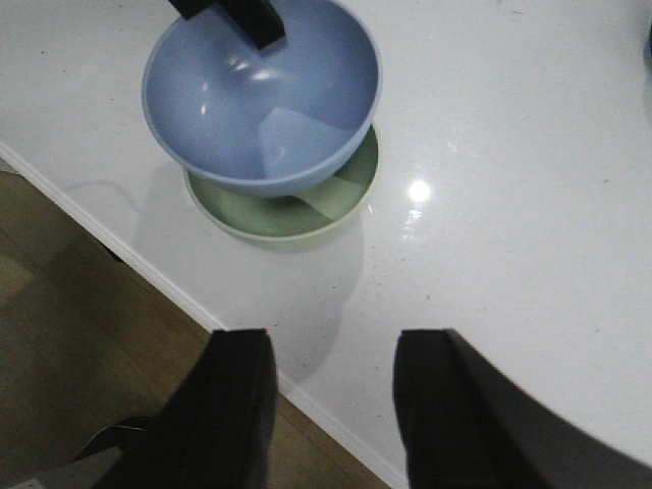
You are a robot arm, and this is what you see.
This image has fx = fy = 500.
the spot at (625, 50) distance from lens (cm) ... 45.1
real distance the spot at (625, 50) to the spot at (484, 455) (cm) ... 48.9
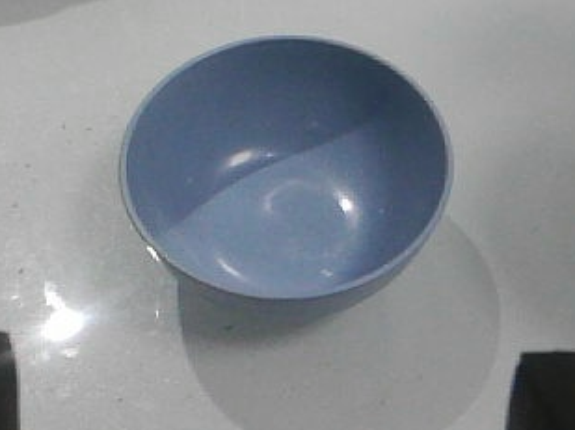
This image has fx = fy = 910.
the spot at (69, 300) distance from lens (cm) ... 39.6
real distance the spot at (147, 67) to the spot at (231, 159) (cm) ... 8.7
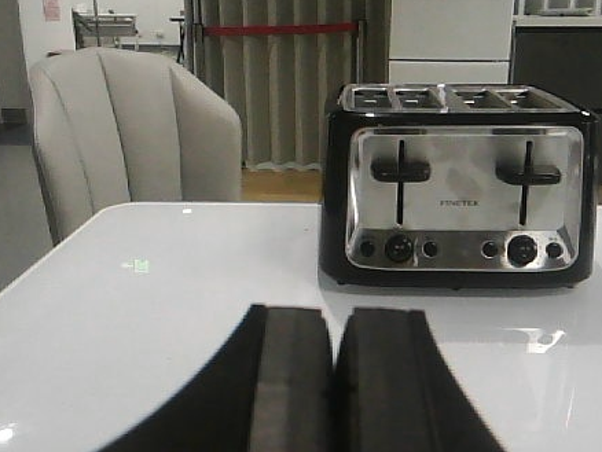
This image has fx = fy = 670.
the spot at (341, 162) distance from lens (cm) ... 61.9
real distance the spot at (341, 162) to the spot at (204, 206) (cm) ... 36.6
